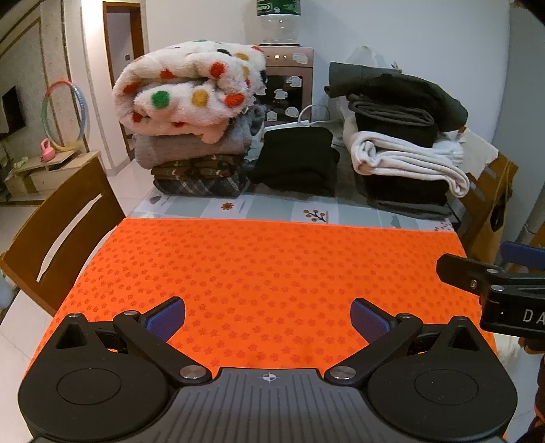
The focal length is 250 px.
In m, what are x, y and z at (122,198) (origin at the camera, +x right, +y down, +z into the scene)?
(-1.375, -0.371, 2.091)

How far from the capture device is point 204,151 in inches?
20.82

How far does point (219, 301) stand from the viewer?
1.278ft

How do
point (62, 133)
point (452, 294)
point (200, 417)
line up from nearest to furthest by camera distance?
point (200, 417) < point (452, 294) < point (62, 133)

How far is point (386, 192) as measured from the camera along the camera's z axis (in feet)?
1.758

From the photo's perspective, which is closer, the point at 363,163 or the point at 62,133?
the point at 363,163

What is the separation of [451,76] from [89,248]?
1602 mm

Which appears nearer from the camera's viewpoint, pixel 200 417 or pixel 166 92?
pixel 200 417

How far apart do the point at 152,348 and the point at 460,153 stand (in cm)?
70.5

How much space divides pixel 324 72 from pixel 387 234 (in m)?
0.836

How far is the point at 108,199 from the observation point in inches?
25.43

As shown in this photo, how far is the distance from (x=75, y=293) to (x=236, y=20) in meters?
1.194

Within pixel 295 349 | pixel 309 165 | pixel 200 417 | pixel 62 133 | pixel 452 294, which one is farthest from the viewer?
pixel 62 133

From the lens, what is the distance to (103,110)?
204.0 centimetres

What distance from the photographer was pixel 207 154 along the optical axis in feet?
1.761

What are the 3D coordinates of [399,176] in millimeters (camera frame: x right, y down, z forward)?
(285, -136, 499)

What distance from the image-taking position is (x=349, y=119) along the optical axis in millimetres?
649

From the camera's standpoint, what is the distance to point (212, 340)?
13.35 inches

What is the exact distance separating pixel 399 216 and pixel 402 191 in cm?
6.0

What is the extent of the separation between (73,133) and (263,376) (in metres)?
3.257

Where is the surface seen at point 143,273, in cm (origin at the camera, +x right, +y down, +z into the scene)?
(-23.4, 6.6, 43.4)

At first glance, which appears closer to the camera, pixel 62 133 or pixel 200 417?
pixel 200 417

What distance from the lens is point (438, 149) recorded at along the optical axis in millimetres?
489
